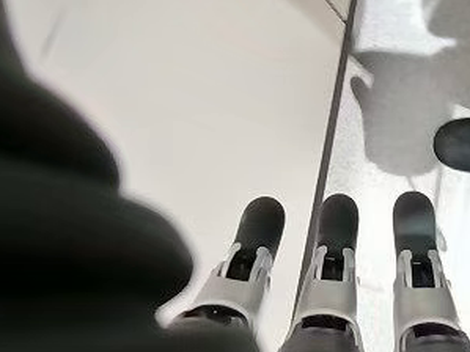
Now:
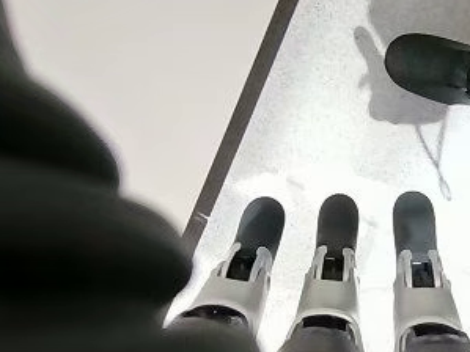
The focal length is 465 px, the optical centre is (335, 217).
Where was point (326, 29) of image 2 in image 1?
[369, 134]
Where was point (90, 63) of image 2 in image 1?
[198, 237]
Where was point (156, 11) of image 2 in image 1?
[239, 173]
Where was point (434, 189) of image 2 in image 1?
out of view
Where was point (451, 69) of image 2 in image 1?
out of view
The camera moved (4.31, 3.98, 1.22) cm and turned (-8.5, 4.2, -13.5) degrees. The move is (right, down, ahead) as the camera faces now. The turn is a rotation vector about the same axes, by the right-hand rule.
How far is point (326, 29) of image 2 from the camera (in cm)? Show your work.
In image 1: (369, 134)
Lens distortion: small
Corrected for the turn = (369, 134) rotated by (8.5, -4.2, 13.5) degrees = (363, 68)
Shift in y = 68 − 29 = 39 px
Pixels from centre = 68 − 217 = -149 px
Depth = (focal length × move down − pixels from centre × move ahead) / shift = (465 × 3.98 − (-149) × 1.22) / 39 = (1850.7 − (-181.78)) / 39 = 2032.48 / 39 = 52.1 cm
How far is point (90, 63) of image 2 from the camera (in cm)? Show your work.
In image 1: (198, 237)
Lens distortion: small
Corrected for the turn = (198, 237) rotated by (8.5, -4.2, 13.5) degrees = (166, 130)
Shift in x = 166 − 90 = 76 px
Pixels from centre = 166 − 335 = -169 px
Depth = (focal length × move right − pixels from centre × move ahead) / shift = (465 × 4.31 − (-169) × 1.22) / 76 = (2004.15 − (-206.18)) / 76 = 2210.33 / 76 = 29.1 cm
